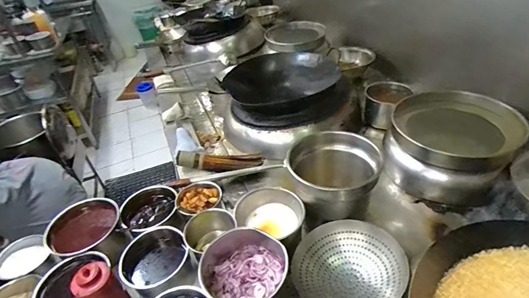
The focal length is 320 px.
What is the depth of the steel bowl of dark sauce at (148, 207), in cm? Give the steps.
Opposite edges: (120, 219), (177, 193)
True size across the view ≈ 17.6 cm
Size in the image = √((177 − 120)² + (219 − 193)²) = 63 px
Distance from the camera = focal length × true size / size in the image = 320 × 17.6 / 63 = 89.4 cm
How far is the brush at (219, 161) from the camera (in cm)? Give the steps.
Opposite edges: (175, 160), (261, 165)
True size across the view ≈ 28.4 cm
Size in the image = √((261 − 175)² + (165 − 160)²) = 86 px
Distance from the camera = focal length × true size / size in the image = 320 × 28.4 / 86 = 105.7 cm
